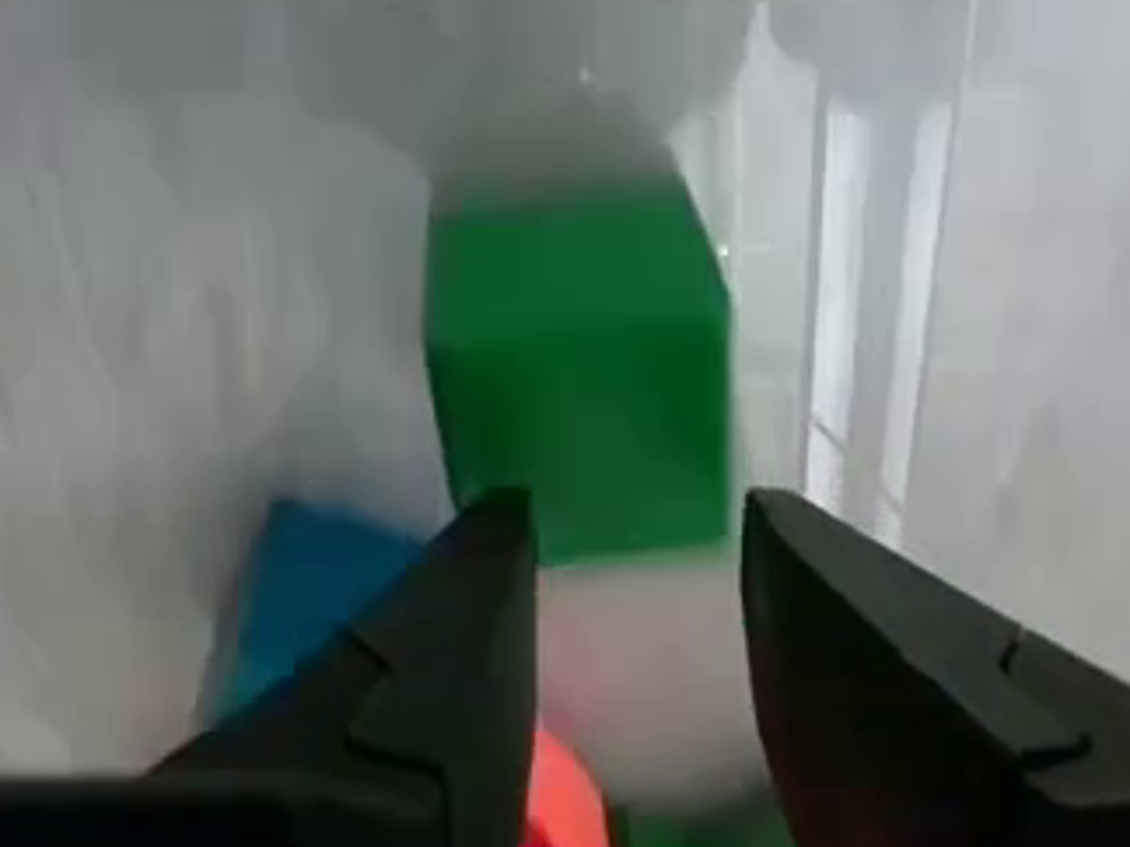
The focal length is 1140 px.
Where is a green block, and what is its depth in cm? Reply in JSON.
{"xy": [575, 295], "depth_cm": 11.2}
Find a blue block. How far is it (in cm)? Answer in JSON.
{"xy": [334, 558], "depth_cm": 14.5}
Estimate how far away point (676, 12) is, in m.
0.119
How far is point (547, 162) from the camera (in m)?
0.127
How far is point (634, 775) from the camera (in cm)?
18.5
